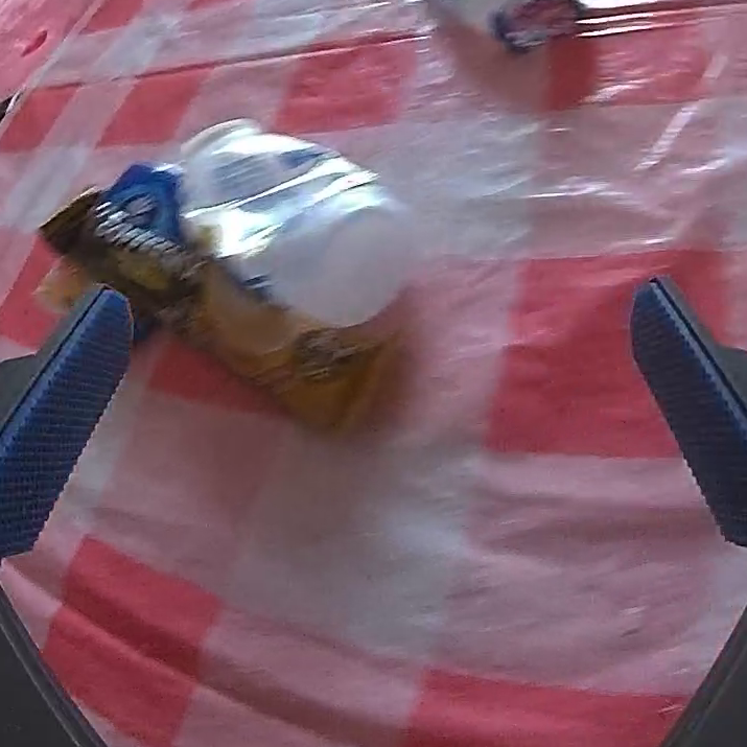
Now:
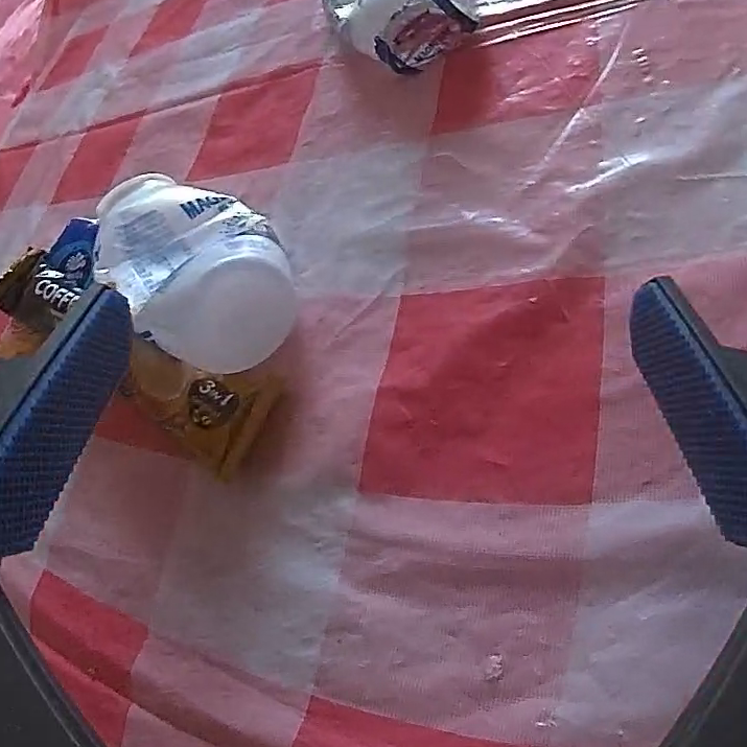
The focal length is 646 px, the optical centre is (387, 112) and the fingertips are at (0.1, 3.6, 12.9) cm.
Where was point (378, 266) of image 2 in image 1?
[499, 230]
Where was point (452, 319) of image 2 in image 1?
[581, 283]
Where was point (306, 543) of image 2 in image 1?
[426, 504]
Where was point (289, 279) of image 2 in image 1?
[412, 235]
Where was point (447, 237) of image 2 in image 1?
[570, 207]
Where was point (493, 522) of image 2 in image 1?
[631, 477]
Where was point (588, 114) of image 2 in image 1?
[699, 107]
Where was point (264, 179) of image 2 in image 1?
[365, 138]
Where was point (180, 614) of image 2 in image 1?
[267, 584]
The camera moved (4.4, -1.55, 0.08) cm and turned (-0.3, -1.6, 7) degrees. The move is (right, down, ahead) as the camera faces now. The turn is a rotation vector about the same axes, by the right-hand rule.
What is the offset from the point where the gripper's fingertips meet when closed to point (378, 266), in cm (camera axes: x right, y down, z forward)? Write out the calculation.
Same point in image 1: (499, 230)
Lens distortion: small
Without the rotation = (499, 230) rotated by (0.3, 1.6, -7) degrees = (531, 211)
Disparity in x = 531 − 378 = 153 px
Pixels from centre = 531 − 387 = 144 px
Depth = (focal length × move right − pixels from centre × move ahead) / disparity = (646 × 4.4 − 144 × 0.08) / 153 = (2842.4 − 11.52) / 153 = 2830.88 / 153 = 18.5 cm
Right of the camera = (x − centre x) × depth / focal length = (378 − 387) × 18.5 / 646 = -0.3 cm
Down from the camera = (y − centre y) × depth / focal length = (266 − 112) × 18.5 / 646 = 4.4 cm
Offset = (right, down, depth) − fingertips = (-0.3, 4.4, 18.5) − (0.1, 3.6, 12.9) = (-0.4, 0.8, 5.6) cm
If I closed now, would that point be between the fingertips? no
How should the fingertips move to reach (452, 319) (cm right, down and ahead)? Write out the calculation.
Same point in image 1: (581, 283)
Lens distortion: small
Without the rotation = (581, 283) rotated by (0.3, 1.6, -7) degrees = (620, 255)
Disparity in x = 620 − 452 = 168 px
Pixels from centre = 620 − 387 = 233 px
Depth = (focal length × move right − pixels from centre × move ahead) / disparity = (646 × 4.4 − 233 × 0.08) / 168 = (2842.4 − 18.64) / 168 = 2823.76 / 168 = 16.8 cm
Right of the camera ≈ 1.8 cm
Down from the camera ≈ 5.6 cm
Offset = (right, down, depth) − fingertips = (1.8, 5.6, 16.8) − (0.1, 3.6, 12.9) = (1.7, 2.0, 3.9) cm
If I closed now, would that point be between the fingertips? no
